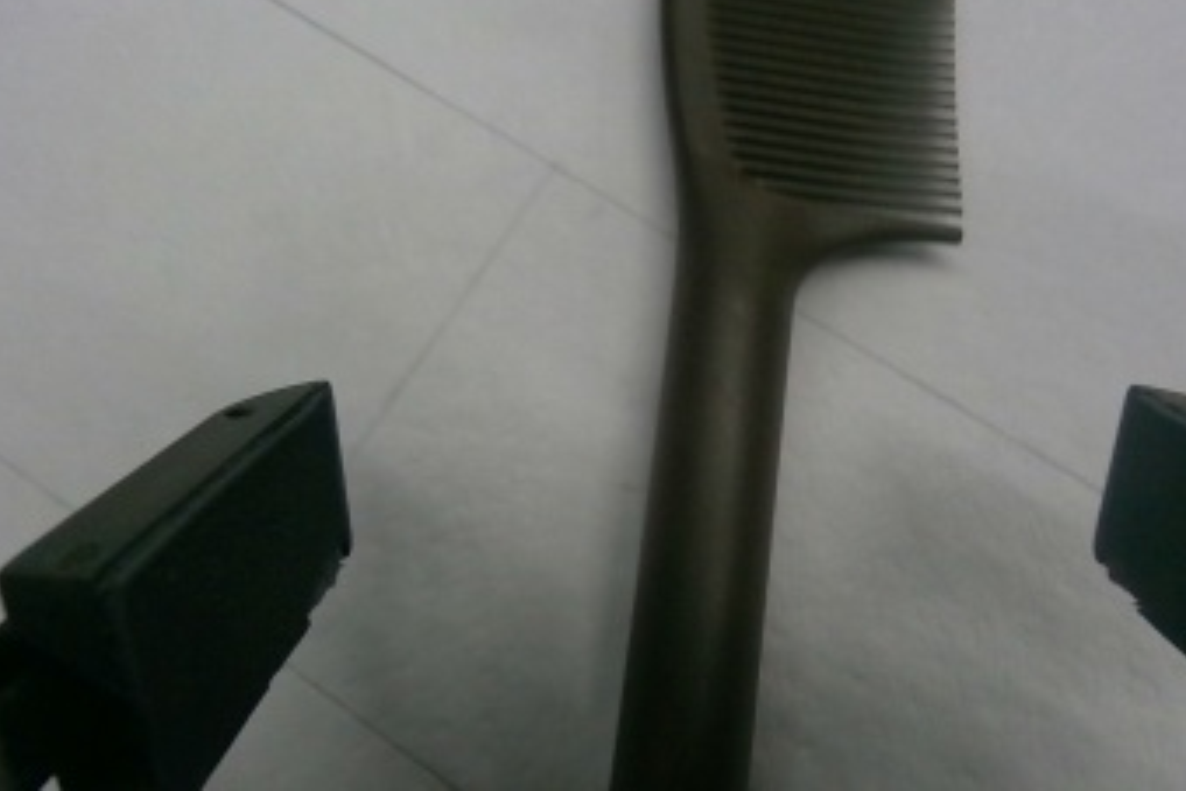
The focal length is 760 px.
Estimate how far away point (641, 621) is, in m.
0.11
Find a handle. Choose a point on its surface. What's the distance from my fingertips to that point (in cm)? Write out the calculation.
Where the fingertips would meet: at (709, 414), depth ≈ 11.2 cm
Handle: at (683, 743), depth ≈ 10.3 cm
Forward = object depth - fingertip depth = 10.3 - 11.2 = -0.9 cm
Right of the fingertips ≈ -0.4 cm
Down from the fingertips ≈ 4.4 cm
Straight-line distance = sqrt(forward^2 + right^2 + down^2) = sqrt((-0.9)^2 + (-0.4)^2 + 4.4^2) = 4.5 cm
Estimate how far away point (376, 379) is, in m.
0.13
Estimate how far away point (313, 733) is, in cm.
11.9
